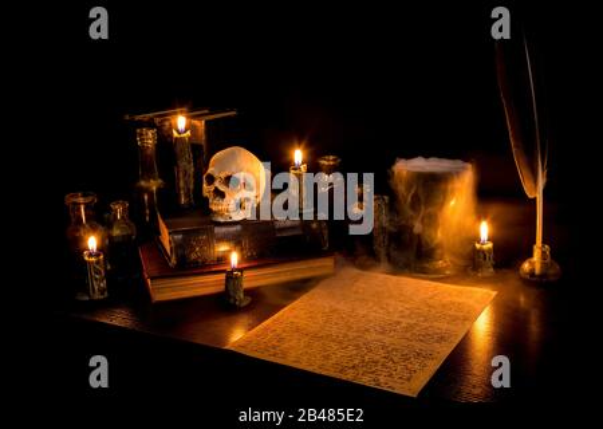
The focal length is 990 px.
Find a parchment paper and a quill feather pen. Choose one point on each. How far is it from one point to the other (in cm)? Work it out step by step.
Parchment paper: at (369, 330), depth: about 121.0 cm
Quill feather pen: at (523, 129), depth: about 129.7 cm
Offset in the image plane: about 32.9 cm
Depth offset = 129.7 - 121.0 = 8.7 cm
Distance = sqrt(offset in the image plane^2 + depth offset^2) = sqrt(32.9^2 + 8.7^2) = 34.0 cm
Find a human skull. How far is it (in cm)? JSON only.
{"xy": [233, 184], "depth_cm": 134.5}
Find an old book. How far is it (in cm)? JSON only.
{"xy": [216, 274], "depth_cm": 132.1}
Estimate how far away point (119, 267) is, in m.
1.423
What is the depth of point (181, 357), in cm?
120.7
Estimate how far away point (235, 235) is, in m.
1.347
